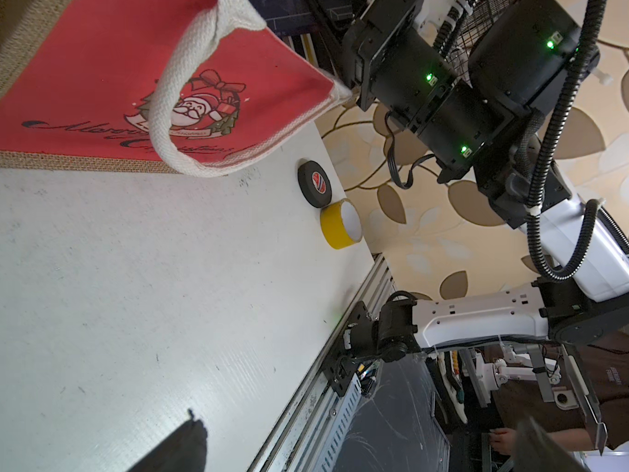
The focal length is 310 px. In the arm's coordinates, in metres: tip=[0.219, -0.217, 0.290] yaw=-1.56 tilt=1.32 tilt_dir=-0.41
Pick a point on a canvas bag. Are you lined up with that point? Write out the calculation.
Canvas bag: pixel (45, 64)
Spot straight below the gripper: (25, 470)
Error right in the picture ≈ -0.118 m, ignoring height (the point only appears right of the landing spot because of the viewpoint)
Error up in the picture ≈ 0.183 m
Picture right, in the arm's axes = (cos(yaw), sin(yaw)) = (cos(-1.56), sin(-1.56)) = (0.011, -1.000)
Picture up, in the arm's axes = (-sin(yaw), cos(yaw)) = (1.000, 0.011)
Move = error right × picture right + error up × picture up = -0.118 × (0.011, -1.000) + 0.183 × (1.000, 0.011) = (0.182, 0.120) m
Goal = tip + move = (0.219, -0.217) + (0.182, 0.120) = (0.401, -0.097) m
Length of the move = √(0.182² + 0.120²) = 0.218 m
Lined up (within 0.02 m)? 0.218 ≥ 0.02, so no
